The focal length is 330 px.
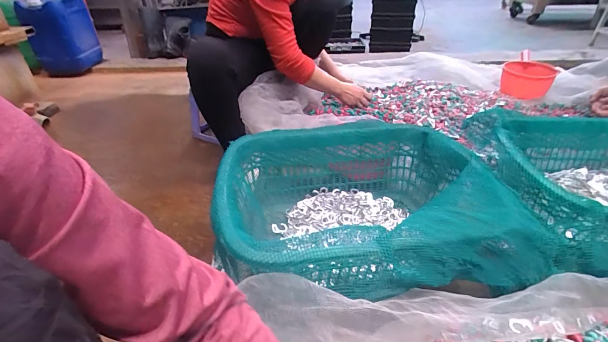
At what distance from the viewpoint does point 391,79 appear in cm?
138.4

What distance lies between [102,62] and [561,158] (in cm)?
243.0

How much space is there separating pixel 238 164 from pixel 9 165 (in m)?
0.452

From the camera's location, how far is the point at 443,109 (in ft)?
3.188

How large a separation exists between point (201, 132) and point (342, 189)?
0.785 meters

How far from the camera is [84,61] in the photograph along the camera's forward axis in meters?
2.150

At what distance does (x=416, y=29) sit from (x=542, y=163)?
2018 mm

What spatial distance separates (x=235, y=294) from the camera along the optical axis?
0.299 metres

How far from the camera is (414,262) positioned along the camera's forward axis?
441 millimetres

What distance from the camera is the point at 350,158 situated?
72.8cm

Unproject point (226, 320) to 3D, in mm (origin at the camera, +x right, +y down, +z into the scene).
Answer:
(-65, 127, 281)

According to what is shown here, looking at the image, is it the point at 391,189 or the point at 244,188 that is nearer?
the point at 244,188

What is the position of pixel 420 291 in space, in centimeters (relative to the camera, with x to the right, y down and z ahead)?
(16.7, 17.3, 47.9)

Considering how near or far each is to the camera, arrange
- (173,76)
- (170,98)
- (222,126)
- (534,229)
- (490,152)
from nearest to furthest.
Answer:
(534,229), (490,152), (222,126), (170,98), (173,76)

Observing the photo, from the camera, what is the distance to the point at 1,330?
119 millimetres

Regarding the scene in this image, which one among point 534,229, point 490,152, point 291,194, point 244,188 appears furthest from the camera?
point 490,152

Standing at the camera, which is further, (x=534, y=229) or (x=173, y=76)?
(x=173, y=76)

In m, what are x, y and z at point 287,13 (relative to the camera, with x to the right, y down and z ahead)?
(-0.045, -0.428, 0.903)

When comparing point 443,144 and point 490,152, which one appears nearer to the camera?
point 443,144

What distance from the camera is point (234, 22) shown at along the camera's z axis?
39.85 inches

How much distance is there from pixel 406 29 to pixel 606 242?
2.223m

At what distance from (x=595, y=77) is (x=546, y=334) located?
1020 millimetres

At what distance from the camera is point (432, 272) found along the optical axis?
44.3 centimetres
